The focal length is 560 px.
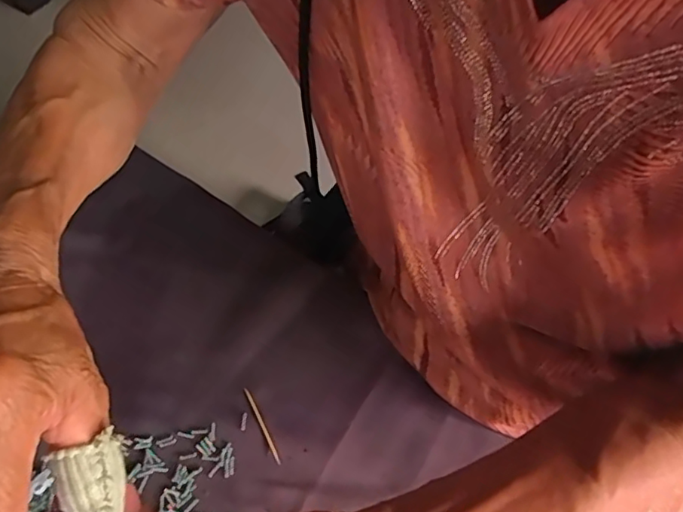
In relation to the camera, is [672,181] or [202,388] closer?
[672,181]

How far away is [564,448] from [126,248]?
36.7 centimetres

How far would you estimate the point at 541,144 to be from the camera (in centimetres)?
24.1

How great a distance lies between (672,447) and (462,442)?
0.516 feet

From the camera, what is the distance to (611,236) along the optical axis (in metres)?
0.237

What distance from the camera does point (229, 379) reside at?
419 millimetres

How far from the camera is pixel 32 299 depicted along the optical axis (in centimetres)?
19.3

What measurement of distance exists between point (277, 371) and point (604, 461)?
0.784 feet

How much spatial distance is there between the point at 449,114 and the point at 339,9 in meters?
0.077

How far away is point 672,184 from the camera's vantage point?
208mm

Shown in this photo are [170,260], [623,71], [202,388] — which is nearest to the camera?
[623,71]

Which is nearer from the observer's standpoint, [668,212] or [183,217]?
[668,212]

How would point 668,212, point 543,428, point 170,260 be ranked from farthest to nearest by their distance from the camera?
point 170,260 → point 543,428 → point 668,212

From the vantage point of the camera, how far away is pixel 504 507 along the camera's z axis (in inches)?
8.99

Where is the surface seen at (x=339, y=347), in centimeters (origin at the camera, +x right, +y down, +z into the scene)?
(-0.2, 7.0, 42.9)

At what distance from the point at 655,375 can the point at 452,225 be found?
12.6 cm

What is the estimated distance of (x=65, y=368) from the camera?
18.3cm

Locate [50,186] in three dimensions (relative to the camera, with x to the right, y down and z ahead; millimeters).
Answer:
(-127, -30, 244)

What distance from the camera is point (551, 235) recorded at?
0.260 meters

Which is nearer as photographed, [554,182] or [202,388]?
[554,182]

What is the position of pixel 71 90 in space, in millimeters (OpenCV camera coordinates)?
(-146, -89, 301)

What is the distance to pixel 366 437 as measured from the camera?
0.393 meters

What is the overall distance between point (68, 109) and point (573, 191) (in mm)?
251
